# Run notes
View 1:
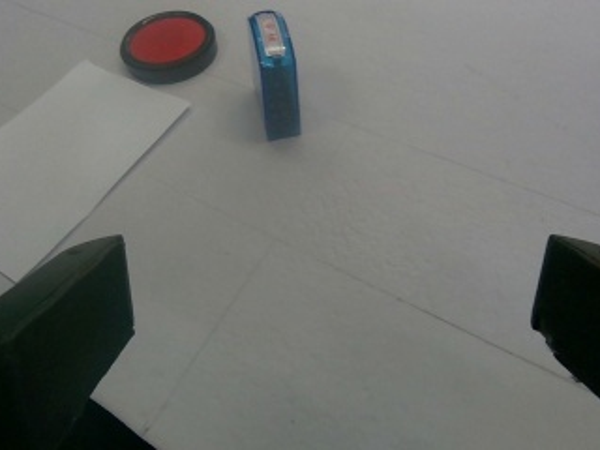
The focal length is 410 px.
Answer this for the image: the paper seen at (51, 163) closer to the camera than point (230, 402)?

No.

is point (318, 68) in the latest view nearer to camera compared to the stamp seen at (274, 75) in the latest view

No.

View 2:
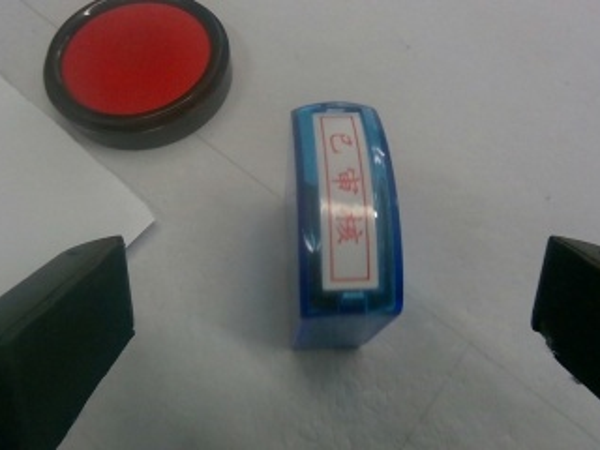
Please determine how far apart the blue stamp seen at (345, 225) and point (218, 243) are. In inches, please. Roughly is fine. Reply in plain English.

Around 3 inches.

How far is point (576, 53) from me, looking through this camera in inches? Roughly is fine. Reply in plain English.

Roughly 7 inches.

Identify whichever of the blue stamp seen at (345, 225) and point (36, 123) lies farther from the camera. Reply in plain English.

Probably point (36, 123).

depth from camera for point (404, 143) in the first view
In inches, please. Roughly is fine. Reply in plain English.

Roughly 10 inches.

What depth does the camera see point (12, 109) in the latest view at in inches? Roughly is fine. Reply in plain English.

Roughly 6 inches from the viewpoint.

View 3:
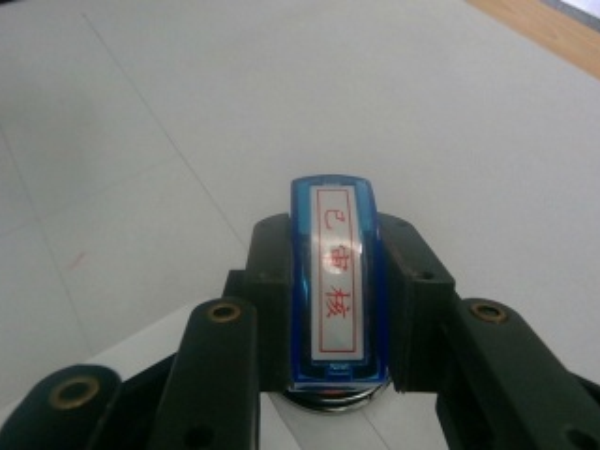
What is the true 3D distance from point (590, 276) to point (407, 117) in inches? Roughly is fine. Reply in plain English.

My estimate is 6 inches.

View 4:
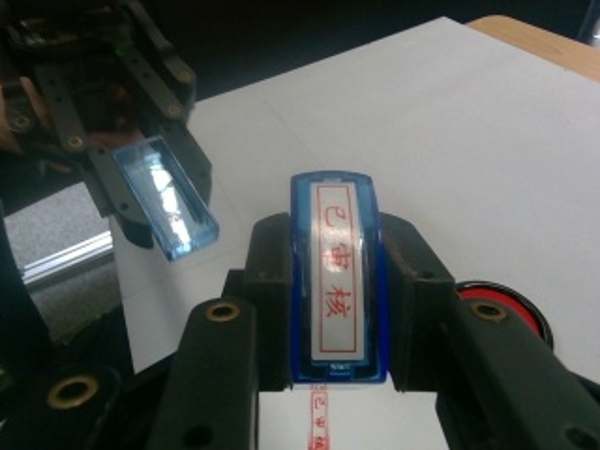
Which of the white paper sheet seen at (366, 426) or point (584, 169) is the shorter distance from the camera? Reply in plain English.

The white paper sheet seen at (366, 426), I think.

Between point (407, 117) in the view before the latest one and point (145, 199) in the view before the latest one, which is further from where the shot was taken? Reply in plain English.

Point (407, 117) in the view before the latest one is more distant.

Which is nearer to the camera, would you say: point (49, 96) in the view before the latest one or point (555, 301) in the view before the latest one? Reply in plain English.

point (555, 301) in the view before the latest one

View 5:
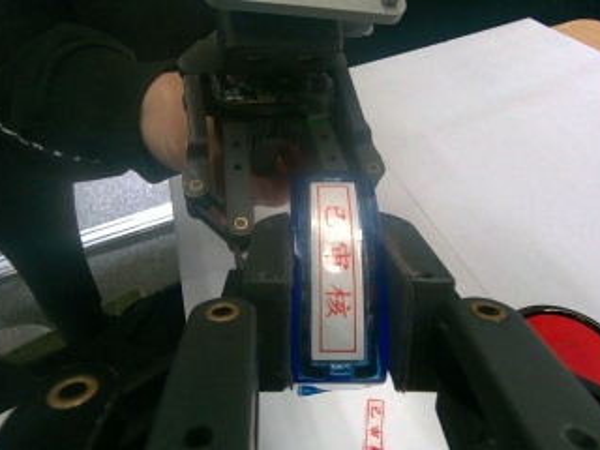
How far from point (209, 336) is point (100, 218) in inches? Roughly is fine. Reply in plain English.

Roughly 60 inches in a straight line.

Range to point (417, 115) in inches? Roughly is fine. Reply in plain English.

Around 17 inches.

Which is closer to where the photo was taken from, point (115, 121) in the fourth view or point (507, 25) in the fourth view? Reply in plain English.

Point (115, 121) in the fourth view, I think.

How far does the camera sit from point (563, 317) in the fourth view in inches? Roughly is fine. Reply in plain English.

10 inches, roughly.

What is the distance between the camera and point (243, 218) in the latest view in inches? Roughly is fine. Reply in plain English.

The camera is 6 inches from point (243, 218) in the latest view.

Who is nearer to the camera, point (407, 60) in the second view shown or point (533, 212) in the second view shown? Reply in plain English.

I'd say point (533, 212) in the second view shown.

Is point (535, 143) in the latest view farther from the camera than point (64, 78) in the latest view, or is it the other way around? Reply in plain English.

Point (535, 143) in the latest view, by depth.

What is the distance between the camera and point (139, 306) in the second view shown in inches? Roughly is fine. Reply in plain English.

5 inches from the camera.

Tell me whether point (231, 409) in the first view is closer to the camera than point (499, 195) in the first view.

Yes.

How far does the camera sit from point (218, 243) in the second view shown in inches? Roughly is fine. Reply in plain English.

Looks like 5 inches.

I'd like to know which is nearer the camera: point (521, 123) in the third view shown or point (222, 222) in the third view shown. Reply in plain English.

Should be point (222, 222) in the third view shown.

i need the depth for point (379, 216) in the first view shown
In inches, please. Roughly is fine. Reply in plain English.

Approximately 9 inches.

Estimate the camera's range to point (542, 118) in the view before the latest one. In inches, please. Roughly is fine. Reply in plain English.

15 inches from the camera.

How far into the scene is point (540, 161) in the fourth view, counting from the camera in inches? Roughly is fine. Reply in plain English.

About 14 inches from the camera.

